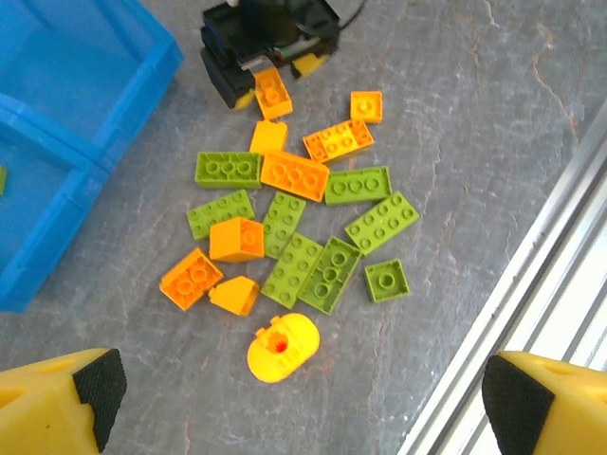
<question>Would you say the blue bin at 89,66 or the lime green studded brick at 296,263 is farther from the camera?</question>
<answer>The blue bin, I'd say.</answer>
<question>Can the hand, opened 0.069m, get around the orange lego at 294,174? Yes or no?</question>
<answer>yes</answer>
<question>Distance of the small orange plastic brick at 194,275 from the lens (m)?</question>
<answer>Approximately 0.343m.</answer>
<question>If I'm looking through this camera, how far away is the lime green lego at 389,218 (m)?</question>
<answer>Estimated at 0.343m.</answer>
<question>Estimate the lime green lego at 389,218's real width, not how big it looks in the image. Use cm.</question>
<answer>About 3.2cm.</answer>
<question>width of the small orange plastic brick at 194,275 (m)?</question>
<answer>0.048m</answer>
